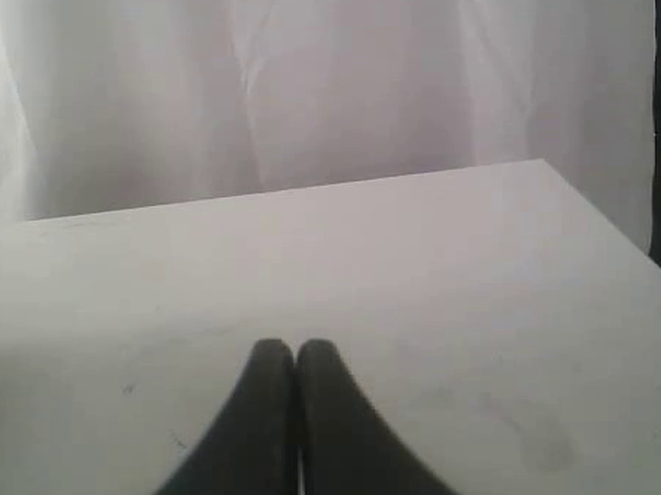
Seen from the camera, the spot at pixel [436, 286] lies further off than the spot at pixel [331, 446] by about 47.5 centimeters.
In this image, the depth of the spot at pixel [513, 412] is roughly 42.6 centimeters.
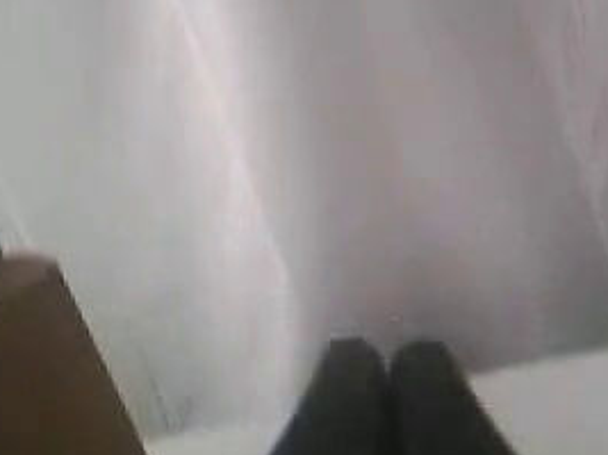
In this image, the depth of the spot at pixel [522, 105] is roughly 80.7 centimeters.
